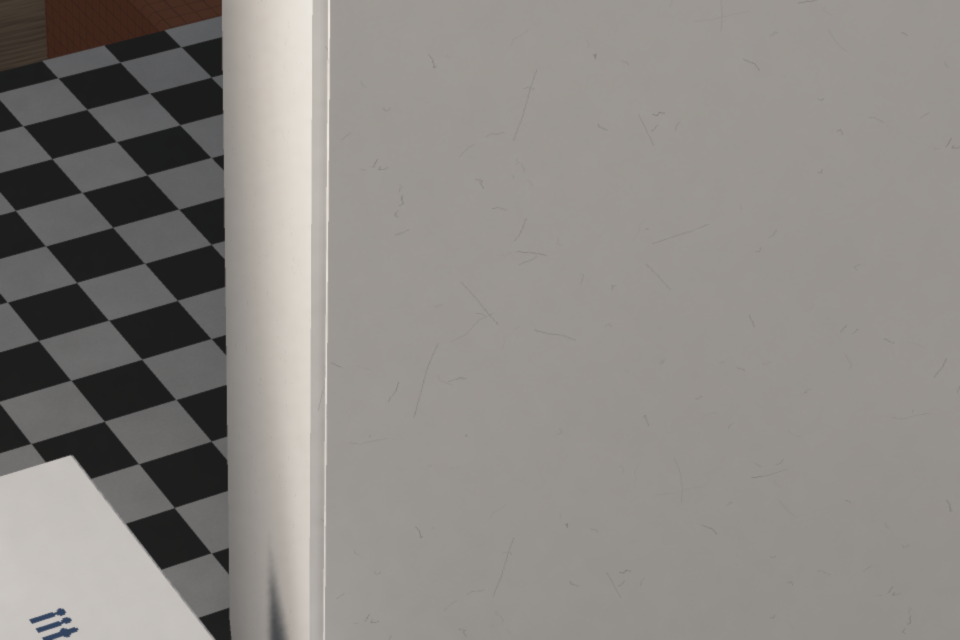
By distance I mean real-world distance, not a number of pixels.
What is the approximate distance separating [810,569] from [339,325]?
0.350 ft

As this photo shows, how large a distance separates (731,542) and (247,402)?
9.02 inches

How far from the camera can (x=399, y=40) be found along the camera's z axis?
54.7cm

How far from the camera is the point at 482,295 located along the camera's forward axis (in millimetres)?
578

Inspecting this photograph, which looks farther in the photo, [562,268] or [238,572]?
[238,572]

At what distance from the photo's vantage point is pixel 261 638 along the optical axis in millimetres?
800

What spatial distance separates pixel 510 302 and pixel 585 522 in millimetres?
52

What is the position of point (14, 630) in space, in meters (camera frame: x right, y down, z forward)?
(-0.091, 0.061, 0.653)

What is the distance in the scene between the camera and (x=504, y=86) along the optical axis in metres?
0.555

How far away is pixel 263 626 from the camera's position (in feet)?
2.586

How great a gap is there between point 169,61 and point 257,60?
54.2cm

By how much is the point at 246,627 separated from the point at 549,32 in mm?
358

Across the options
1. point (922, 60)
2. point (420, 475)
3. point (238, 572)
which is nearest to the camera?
point (922, 60)

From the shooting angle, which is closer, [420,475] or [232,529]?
[420,475]

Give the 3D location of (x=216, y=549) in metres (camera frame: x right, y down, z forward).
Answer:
(-0.080, 0.069, 1.010)

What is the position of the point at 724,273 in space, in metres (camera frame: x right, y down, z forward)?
(0.043, -0.008, 0.582)

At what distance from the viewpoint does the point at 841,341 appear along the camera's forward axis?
593 millimetres

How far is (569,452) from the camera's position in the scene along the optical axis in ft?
1.968

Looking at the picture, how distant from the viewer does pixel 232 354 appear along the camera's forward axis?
0.891 metres

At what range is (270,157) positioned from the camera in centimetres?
68.0

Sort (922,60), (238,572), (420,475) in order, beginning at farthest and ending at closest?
(238,572) > (420,475) > (922,60)

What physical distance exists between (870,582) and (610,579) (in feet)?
0.163

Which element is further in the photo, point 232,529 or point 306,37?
point 232,529
